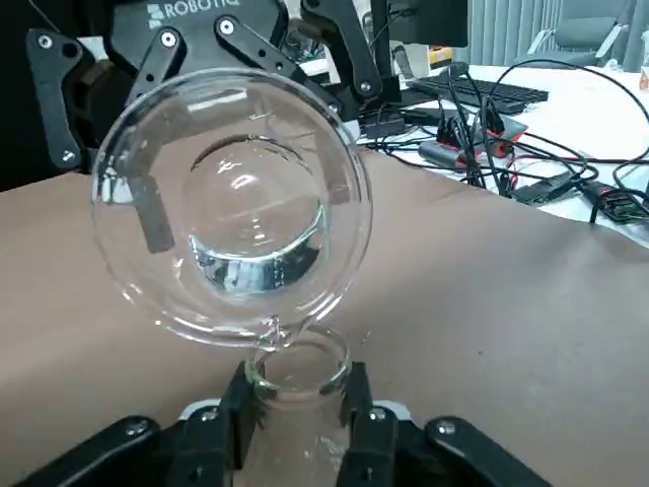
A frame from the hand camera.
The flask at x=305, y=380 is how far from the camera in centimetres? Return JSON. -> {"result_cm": 14.9}
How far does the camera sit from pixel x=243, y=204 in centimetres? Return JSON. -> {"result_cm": 18.5}
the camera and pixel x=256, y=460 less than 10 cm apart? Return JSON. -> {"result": false}
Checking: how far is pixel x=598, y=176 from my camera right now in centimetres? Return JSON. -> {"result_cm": 53.3}
